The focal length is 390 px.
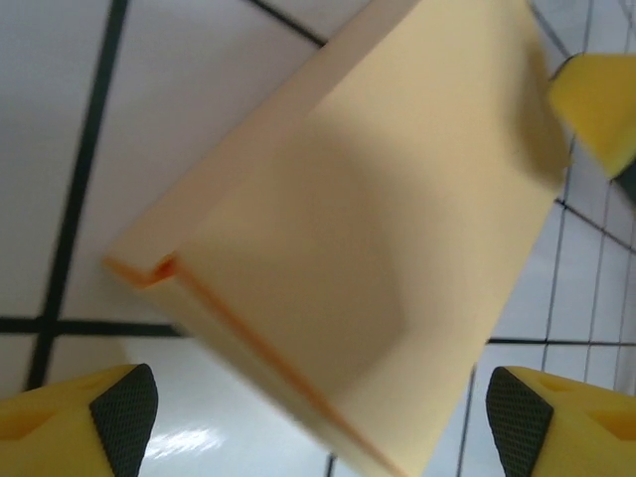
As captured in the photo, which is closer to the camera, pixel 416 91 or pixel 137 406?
pixel 137 406

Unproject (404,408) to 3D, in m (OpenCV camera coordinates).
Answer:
(0.026, 0.049, 0.113)

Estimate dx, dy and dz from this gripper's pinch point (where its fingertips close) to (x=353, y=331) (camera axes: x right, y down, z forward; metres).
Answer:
(0.008, -0.011, 0.005)

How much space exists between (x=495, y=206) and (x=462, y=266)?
0.027 m

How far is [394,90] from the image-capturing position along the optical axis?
0.101m

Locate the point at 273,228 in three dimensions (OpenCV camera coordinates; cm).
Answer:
(-0.9, -0.3, 8.3)

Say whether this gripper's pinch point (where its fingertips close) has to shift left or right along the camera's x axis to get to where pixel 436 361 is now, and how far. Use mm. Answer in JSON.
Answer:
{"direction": "right", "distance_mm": 36}

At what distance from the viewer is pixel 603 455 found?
5.7 cm

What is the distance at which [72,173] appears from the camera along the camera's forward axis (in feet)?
0.299

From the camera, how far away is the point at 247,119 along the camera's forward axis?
0.387 ft

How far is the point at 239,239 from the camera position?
0.259 ft

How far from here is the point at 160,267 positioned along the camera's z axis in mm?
72

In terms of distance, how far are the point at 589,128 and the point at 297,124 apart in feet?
0.296

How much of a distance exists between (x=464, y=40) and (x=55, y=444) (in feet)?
0.454

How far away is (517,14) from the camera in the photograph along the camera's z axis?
0.136 meters

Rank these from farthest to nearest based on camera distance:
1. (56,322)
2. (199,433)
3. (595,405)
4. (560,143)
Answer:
(560,143) > (199,433) > (56,322) > (595,405)

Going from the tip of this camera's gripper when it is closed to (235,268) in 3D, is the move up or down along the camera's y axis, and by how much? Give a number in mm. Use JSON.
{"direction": "up", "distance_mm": 29}

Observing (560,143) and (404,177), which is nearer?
(404,177)

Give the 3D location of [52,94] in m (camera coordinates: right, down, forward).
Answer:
(-0.059, -0.033, 0.088)

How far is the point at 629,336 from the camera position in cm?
42.6

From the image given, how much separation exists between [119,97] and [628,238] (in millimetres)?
481

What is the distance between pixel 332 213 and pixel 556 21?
0.266 m

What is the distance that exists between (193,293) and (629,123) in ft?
0.395

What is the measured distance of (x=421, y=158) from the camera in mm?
110

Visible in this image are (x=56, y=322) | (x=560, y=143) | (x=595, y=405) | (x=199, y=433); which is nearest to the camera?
(x=595, y=405)

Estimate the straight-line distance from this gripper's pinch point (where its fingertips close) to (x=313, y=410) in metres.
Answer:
0.007
